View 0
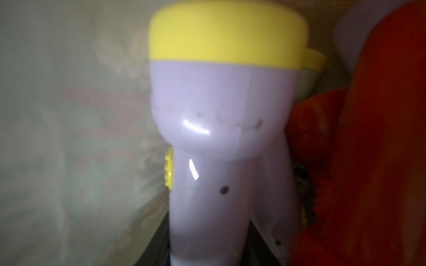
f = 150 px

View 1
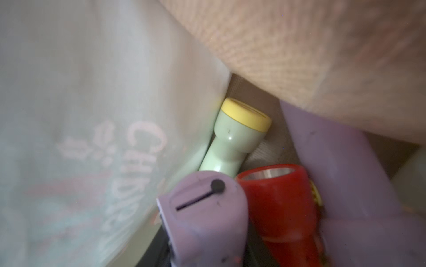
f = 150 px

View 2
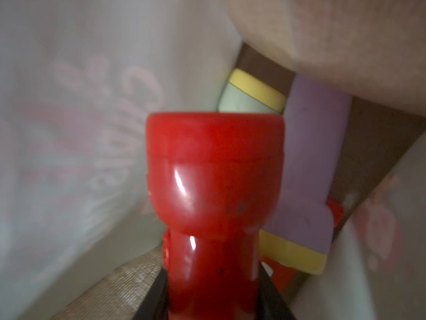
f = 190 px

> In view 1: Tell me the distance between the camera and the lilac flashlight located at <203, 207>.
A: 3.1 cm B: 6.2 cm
B: 6.2 cm
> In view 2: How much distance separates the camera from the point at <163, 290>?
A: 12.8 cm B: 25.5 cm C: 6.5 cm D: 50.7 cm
C: 6.5 cm
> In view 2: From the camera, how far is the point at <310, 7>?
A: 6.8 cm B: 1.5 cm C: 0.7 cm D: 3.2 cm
A: 6.8 cm
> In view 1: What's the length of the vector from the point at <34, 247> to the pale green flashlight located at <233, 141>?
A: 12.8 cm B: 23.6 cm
A: 12.8 cm
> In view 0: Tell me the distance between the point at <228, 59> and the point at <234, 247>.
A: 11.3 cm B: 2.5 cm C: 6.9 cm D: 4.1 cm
C: 6.9 cm
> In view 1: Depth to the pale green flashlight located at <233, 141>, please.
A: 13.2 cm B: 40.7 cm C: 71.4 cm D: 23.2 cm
A: 13.2 cm
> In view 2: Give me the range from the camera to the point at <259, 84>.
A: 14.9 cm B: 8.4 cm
A: 14.9 cm
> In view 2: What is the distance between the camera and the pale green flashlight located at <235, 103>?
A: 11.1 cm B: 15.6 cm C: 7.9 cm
B: 15.6 cm
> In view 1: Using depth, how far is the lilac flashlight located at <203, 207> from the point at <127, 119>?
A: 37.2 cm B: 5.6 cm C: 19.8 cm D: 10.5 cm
B: 5.6 cm
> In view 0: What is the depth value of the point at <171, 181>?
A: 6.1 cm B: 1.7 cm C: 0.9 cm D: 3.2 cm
A: 6.1 cm
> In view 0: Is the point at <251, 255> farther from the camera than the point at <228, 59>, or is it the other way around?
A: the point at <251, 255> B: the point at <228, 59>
A: the point at <251, 255>
